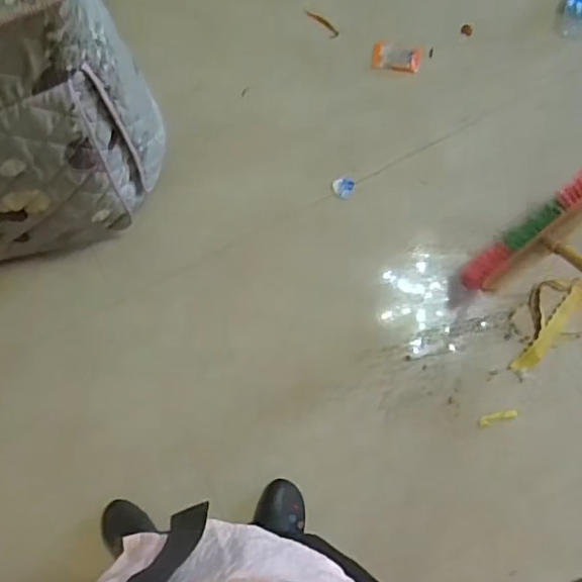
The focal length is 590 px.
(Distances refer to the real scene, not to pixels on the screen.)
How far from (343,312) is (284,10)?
74.3 centimetres

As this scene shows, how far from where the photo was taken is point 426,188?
1.404m

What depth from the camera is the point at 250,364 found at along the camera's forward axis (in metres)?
1.368

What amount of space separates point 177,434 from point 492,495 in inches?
27.95

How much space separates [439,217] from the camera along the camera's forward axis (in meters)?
1.412

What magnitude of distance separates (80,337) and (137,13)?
2.524 feet

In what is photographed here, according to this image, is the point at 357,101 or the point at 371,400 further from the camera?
the point at 357,101

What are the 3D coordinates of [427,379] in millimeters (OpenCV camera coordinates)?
(313, 202, 1352)

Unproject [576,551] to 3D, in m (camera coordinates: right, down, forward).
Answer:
(0.625, 0.570, 1.293)

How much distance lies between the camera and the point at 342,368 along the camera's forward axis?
136.5 centimetres

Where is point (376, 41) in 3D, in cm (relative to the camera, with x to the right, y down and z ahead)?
(20.8, -60.6, 143.6)

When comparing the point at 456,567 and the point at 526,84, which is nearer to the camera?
the point at 456,567

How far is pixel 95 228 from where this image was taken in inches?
48.93

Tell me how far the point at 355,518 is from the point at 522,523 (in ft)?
1.198

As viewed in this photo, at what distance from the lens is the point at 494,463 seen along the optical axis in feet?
4.274

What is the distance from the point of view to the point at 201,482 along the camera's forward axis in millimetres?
1306

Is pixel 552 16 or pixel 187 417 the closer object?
pixel 187 417

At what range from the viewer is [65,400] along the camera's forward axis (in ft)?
4.473

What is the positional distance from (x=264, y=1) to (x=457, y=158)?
0.598m

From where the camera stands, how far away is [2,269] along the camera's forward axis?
1348 millimetres

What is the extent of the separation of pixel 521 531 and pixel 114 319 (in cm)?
102.1
